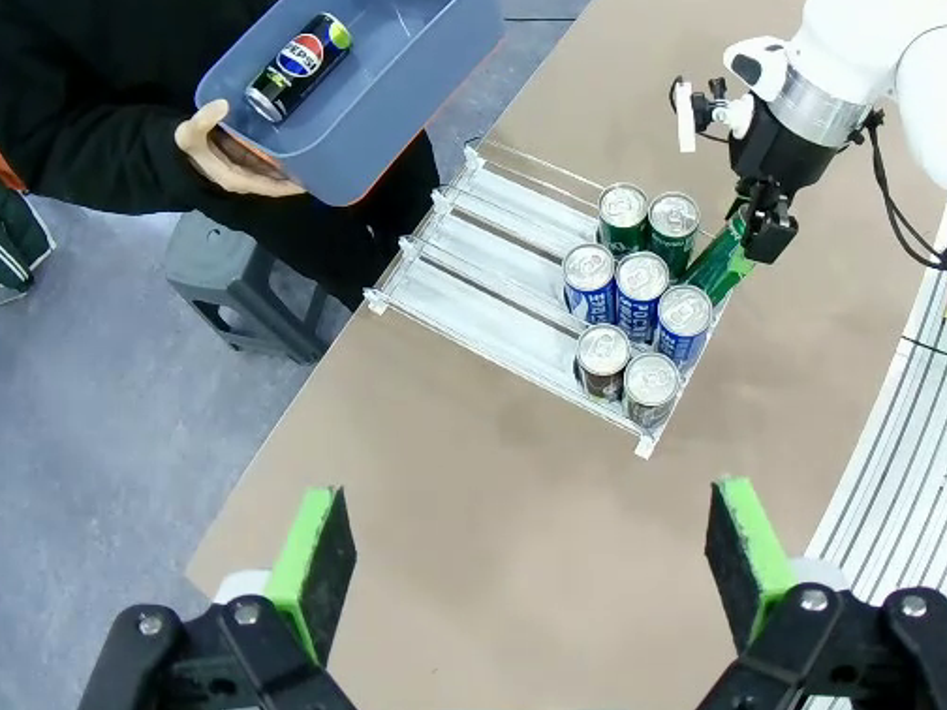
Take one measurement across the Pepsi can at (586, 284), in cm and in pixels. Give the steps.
Actual size ≈ 4.7 cm
Endpoints: (565, 286), (614, 283)
Size in the image = √((614 − 565)² + (286 − 283)²) = 49 px
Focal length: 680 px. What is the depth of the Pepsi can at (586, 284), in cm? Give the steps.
Depth = focal length × actual size ÷ size in the image = 680 × 4.7 ÷ 49 = 65.2 cm
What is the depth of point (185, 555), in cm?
157.6
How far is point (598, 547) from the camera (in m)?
0.68
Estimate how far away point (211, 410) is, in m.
1.74
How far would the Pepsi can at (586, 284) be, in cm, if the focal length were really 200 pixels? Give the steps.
Depth = focal length × actual size ÷ size in the image = 200 × 4.7 ÷ 49 = 19.2 cm
